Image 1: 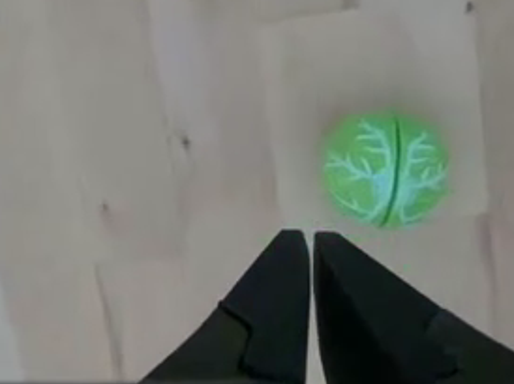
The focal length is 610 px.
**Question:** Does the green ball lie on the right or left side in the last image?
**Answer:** Right

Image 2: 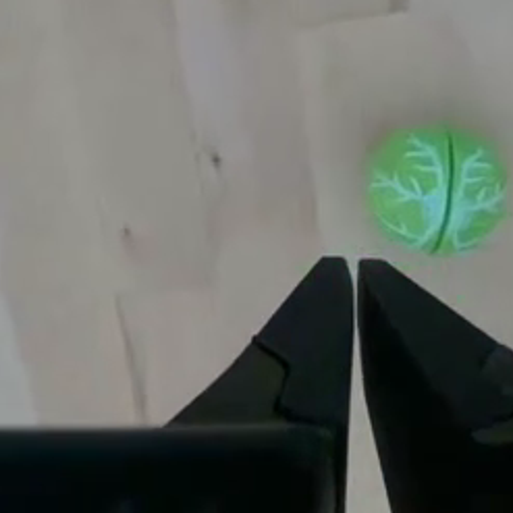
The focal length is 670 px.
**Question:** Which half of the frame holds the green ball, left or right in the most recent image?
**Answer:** Right

